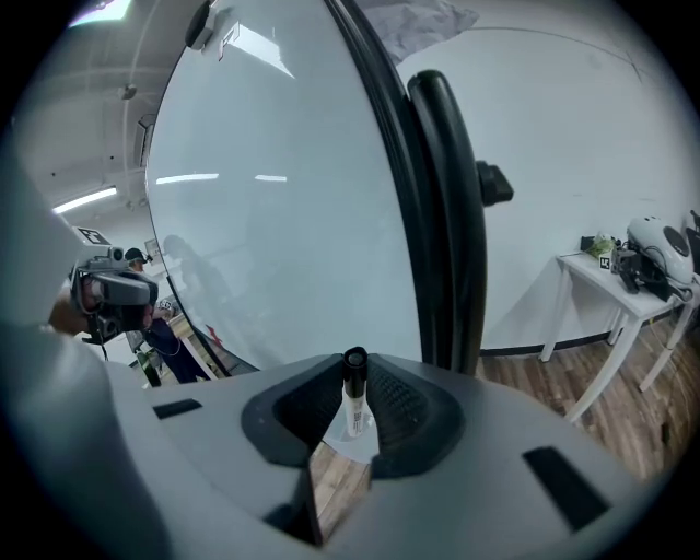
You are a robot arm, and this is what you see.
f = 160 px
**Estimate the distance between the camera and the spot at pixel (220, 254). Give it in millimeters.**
The spot at pixel (220, 254) sits about 203 mm away.

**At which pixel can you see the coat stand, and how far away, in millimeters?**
I don't see a coat stand.

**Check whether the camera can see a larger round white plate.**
No.

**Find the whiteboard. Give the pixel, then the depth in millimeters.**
(273, 218), 133 mm

